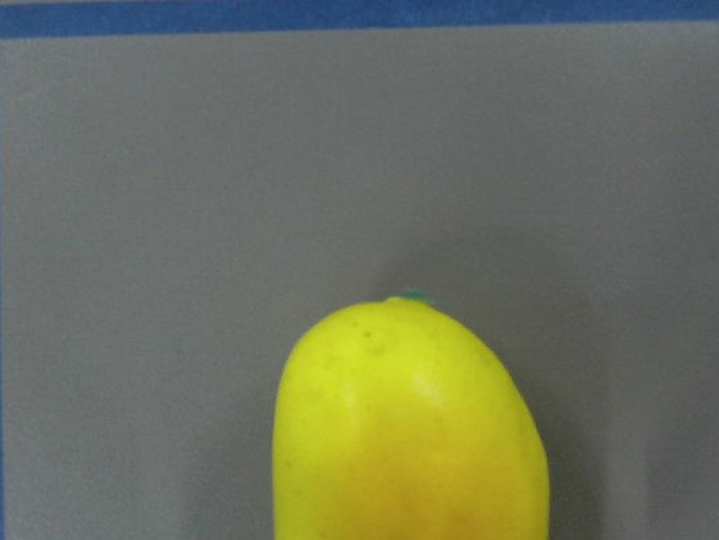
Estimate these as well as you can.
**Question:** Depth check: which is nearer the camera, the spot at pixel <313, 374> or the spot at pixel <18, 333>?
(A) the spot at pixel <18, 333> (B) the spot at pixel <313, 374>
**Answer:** B

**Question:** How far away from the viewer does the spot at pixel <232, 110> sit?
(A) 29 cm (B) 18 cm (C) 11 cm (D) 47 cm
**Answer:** B

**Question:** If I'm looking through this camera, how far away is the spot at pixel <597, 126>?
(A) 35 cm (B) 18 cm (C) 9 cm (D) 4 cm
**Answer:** B

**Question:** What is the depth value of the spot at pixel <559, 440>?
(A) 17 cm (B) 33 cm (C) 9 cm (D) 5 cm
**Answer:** A

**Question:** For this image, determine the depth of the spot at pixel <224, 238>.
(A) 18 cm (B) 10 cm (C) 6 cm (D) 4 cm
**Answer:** A

